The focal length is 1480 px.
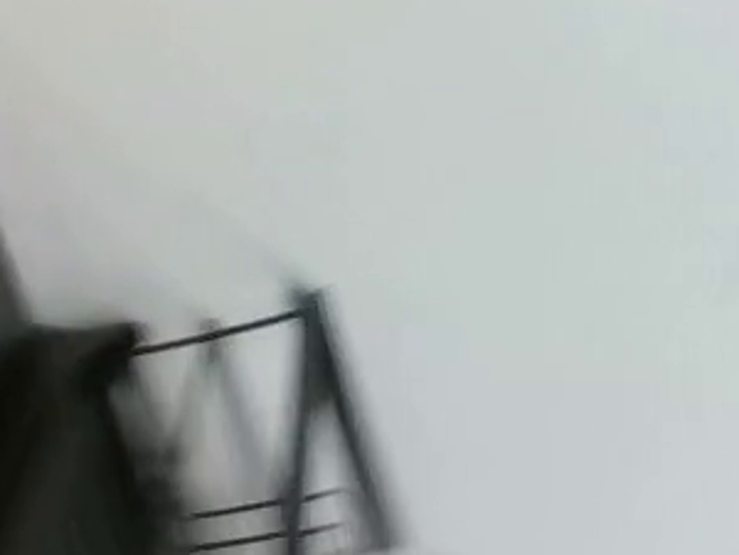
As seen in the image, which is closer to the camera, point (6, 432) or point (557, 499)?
point (6, 432)

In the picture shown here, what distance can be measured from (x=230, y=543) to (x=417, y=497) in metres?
0.099

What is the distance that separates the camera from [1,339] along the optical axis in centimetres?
67.4

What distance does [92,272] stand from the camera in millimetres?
712

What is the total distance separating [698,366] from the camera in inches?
28.41

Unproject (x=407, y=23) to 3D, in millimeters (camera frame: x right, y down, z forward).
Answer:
(17, -113, 660)

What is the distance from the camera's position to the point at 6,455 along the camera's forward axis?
60.8 centimetres

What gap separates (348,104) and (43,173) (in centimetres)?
14.4

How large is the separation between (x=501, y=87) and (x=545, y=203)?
6.0 cm

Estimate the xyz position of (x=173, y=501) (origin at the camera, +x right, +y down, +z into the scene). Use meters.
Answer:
(-0.098, 0.113, 0.758)

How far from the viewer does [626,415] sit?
28.90 inches

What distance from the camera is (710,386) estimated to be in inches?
28.57

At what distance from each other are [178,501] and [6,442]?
0.514 feet

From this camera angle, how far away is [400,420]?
0.740 m

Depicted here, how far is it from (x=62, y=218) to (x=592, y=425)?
275 millimetres

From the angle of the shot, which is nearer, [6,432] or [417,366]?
[6,432]

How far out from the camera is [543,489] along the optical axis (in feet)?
2.469

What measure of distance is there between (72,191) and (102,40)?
0.073 m

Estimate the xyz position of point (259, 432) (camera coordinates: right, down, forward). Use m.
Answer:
(-0.054, 0.077, 0.743)

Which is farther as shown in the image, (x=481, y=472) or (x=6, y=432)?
(x=481, y=472)

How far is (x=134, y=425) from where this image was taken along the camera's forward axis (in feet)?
2.431
